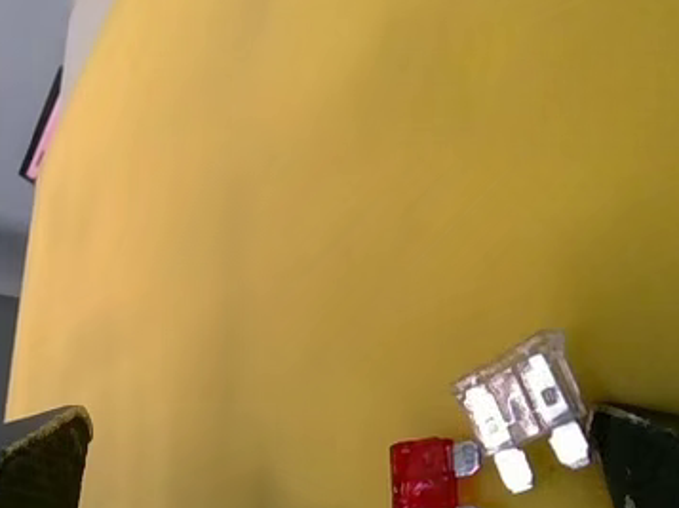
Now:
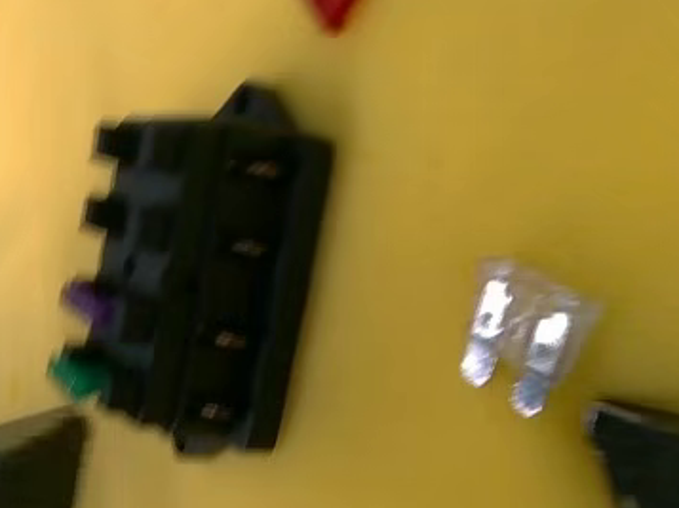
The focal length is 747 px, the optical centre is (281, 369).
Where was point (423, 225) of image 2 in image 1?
out of view
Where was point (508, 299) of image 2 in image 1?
moved
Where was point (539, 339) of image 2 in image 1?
moved
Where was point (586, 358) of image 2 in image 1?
moved
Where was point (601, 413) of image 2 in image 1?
on the gripper
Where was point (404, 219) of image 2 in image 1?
out of view
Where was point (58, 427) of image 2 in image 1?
on the gripper
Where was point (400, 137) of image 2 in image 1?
out of view
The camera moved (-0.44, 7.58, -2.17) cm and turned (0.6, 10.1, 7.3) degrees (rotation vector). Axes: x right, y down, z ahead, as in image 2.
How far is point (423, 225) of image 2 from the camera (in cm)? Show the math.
Match in image 1: out of view, so can't triangulate
Depth by eye ≈ 12.5 cm
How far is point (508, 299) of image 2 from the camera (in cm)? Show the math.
Match in image 1: it moved, so can't triangulate
Depth by eye ≈ 10.6 cm
